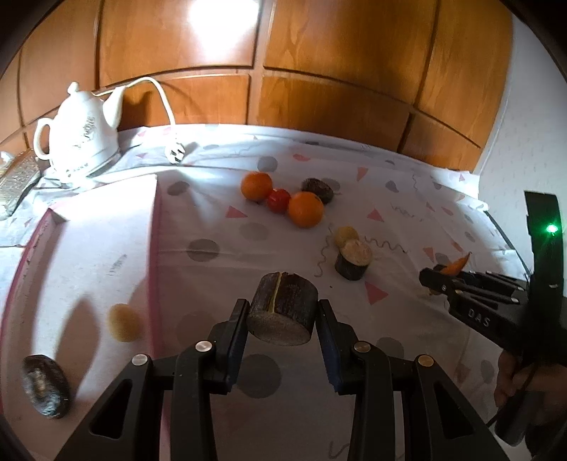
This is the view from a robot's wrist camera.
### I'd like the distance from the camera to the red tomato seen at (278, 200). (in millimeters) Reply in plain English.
Looking through the camera, the red tomato seen at (278, 200) is about 238mm away.

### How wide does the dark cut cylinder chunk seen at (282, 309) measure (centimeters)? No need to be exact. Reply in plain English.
The span of the dark cut cylinder chunk seen at (282, 309) from edge to edge is 3cm.

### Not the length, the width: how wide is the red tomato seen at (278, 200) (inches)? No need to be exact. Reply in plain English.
The real-world width of the red tomato seen at (278, 200) is close to 1in.

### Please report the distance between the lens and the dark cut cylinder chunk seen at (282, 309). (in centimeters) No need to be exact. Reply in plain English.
Measured from the camera, the dark cut cylinder chunk seen at (282, 309) is 10cm away.

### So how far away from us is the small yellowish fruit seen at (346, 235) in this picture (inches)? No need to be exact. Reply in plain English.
The small yellowish fruit seen at (346, 235) lies at roughly 9in from the camera.

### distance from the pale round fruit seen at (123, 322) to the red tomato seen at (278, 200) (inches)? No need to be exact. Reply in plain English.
distance from the pale round fruit seen at (123, 322) to the red tomato seen at (278, 200) is roughly 8in

